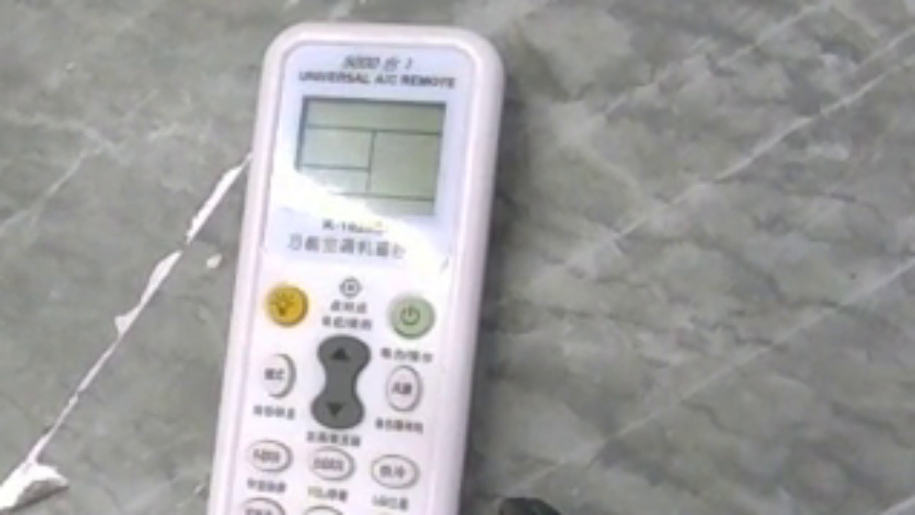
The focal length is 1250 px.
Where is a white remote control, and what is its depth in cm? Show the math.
Pixel: (375, 125)
Opposite edges: (230, 340), (470, 368)
Apparent size = sqrt((470 - 230)^2 + (368 - 340)^2) = 242 px
Physical size: about 4.8 cm
Depth = focal length * physical size / apparent size = 1250 * 4.8 / 242 = 24.8 cm
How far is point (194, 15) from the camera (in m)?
0.28
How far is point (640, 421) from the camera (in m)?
0.25
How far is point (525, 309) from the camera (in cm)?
26.0
